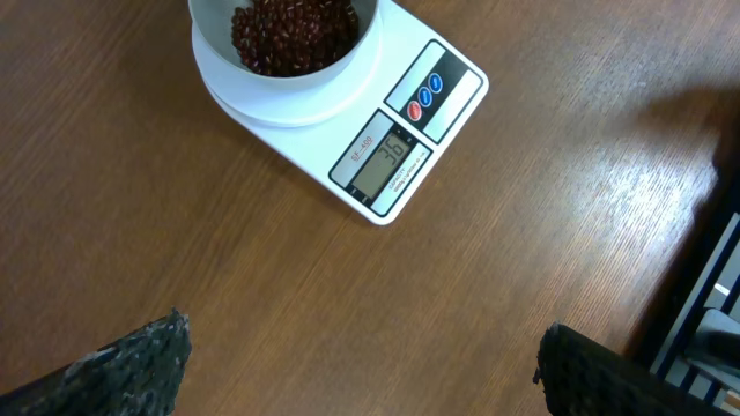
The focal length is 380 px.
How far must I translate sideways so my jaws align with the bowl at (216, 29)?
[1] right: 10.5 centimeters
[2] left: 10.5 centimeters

[2]

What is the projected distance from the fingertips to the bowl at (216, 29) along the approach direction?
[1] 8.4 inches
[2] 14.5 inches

[1]

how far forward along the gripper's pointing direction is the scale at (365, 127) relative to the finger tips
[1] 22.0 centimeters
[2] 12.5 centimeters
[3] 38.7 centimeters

[1]

